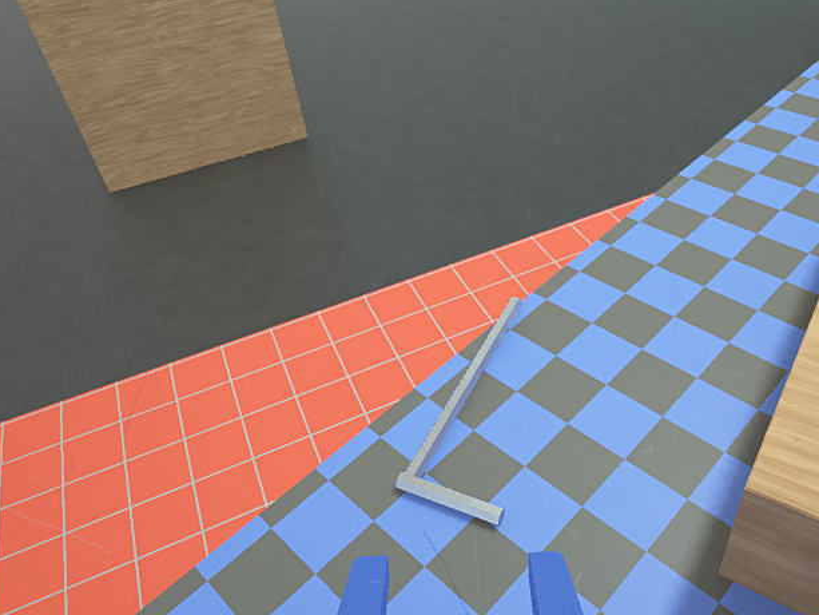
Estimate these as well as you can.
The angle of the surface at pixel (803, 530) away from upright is 0°.
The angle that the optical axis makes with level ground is 41°.
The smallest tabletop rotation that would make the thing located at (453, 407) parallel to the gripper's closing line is 64°.
